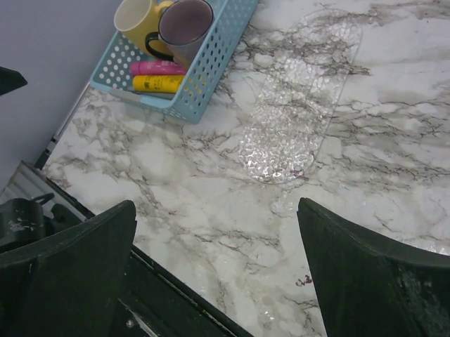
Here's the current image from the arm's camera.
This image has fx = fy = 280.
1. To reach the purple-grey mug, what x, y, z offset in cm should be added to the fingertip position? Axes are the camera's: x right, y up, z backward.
(-5.8, 25.6, -28.5)
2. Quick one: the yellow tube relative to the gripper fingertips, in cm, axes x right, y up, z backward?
(-13.4, 17.8, -35.4)
